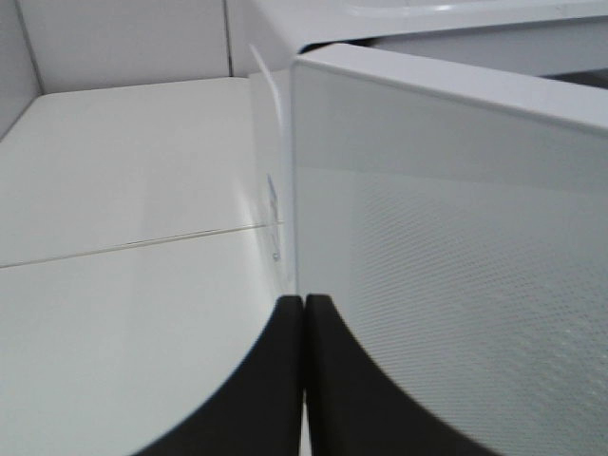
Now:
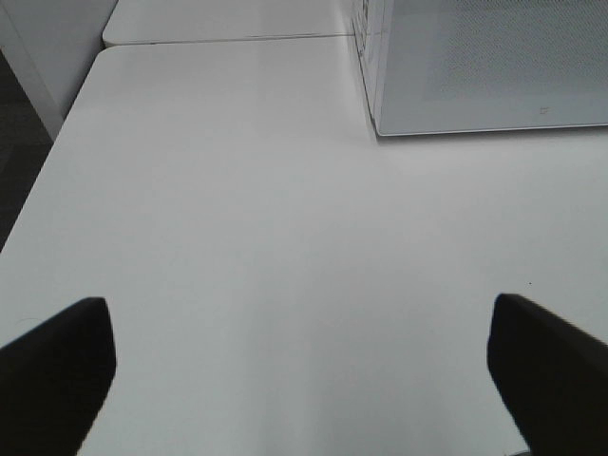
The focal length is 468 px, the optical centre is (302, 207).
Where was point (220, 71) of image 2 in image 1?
[77, 306]
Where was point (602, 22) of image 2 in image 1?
out of view
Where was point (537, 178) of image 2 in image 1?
out of view
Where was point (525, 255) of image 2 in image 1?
out of view
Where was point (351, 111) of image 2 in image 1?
hidden
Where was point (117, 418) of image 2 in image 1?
out of view
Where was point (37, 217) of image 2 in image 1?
out of view
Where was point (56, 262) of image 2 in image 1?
out of view
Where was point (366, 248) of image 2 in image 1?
out of view
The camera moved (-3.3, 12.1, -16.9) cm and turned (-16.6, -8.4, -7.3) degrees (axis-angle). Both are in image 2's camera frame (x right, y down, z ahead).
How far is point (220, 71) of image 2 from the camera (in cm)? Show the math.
Same point in image 1: (77, 306)
Lens distortion: small
Corrected for the turn = (77, 306) rotated by (16.6, 8.4, 7.3) degrees = (157, 144)
Shift in y = 144 - 71 = 73 px
Pixels from centre = 144 - 207 = -63 px
Depth = (focal length × move down - pixels from centre × move ahead) / shift = (468 × 12.1 - (-63) × (-16.9)) / 73 = (5662.8 - 1064.7) / 73 = 4598.1 / 73 = 63.0 cm
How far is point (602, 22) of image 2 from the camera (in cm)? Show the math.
Same point in image 1: out of view, so can't triangulate
Estimated depth ≈ 43.1 cm
